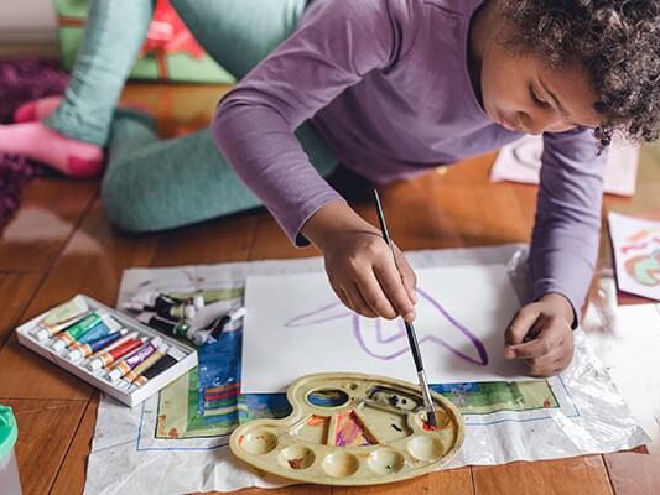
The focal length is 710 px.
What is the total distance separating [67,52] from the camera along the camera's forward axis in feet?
4.34

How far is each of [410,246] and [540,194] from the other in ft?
0.58

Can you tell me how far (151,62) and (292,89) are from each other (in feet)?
2.40

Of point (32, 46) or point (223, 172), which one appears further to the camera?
point (32, 46)

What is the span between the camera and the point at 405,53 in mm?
728

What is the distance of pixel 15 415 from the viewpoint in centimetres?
67

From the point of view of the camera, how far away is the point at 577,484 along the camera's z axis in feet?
1.98

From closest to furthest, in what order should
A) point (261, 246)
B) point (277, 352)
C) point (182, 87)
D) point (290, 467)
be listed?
point (290, 467) < point (277, 352) < point (261, 246) < point (182, 87)

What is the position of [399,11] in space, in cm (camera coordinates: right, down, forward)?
(7, -23, 69)

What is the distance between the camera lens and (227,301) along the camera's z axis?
812 millimetres

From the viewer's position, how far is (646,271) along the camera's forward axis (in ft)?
2.85

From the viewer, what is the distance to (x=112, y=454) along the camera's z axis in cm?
62

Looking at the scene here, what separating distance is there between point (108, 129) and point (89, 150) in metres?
0.04

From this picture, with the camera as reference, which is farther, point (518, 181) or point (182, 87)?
point (182, 87)

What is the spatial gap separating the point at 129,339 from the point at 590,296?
53cm

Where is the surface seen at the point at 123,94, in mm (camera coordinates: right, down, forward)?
(-385, -284, 1320)

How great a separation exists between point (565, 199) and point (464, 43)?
0.24 metres

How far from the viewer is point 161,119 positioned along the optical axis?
48.7 inches

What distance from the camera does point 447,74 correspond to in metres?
0.74

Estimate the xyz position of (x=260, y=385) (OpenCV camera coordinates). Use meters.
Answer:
(-0.07, 0.13, 0.69)

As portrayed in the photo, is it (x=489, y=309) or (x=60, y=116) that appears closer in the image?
(x=489, y=309)

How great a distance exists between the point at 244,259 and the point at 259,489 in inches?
14.4

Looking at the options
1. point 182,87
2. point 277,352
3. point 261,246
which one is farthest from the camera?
point 182,87
